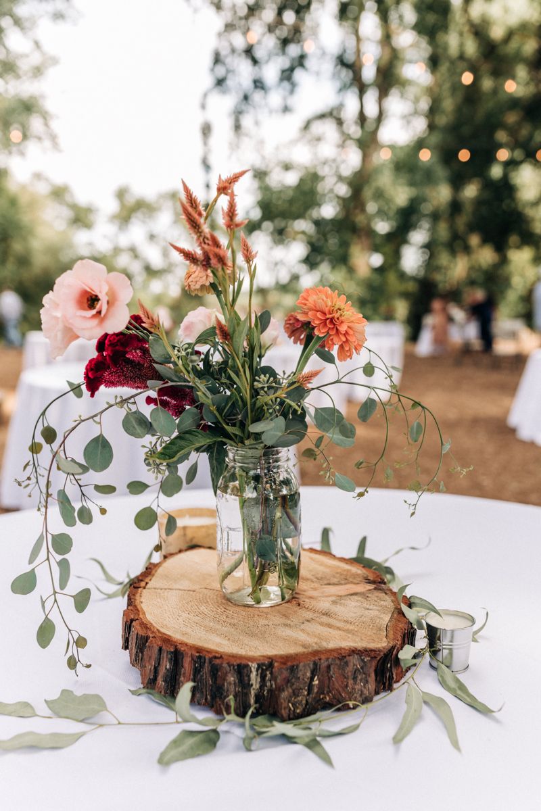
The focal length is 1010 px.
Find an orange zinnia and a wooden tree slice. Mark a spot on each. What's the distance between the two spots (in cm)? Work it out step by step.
Orange zinnia: at (331, 320), depth ≈ 107.7 cm
Wooden tree slice: at (266, 641), depth ≈ 108.3 cm
Difference across the image ≈ 34.9 cm
Depth difference = 108.3 − 107.7 = 0.6 cm
Total distance = √(difference across the image² + depth difference²) = √(34.9² + 0.6²) = 34.9 cm
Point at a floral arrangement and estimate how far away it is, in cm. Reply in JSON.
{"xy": [207, 407], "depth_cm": 108.8}
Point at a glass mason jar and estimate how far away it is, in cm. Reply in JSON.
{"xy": [259, 527], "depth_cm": 112.8}
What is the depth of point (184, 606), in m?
1.175
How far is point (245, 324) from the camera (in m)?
1.093
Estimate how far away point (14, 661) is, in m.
1.126
